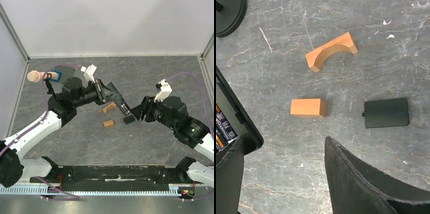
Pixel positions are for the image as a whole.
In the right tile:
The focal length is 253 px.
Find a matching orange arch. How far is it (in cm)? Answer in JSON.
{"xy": [331, 50], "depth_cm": 39.5}
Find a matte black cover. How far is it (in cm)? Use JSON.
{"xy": [387, 112], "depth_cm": 34.1}
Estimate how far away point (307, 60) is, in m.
0.40
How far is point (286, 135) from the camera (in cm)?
42.2
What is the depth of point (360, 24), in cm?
39.2
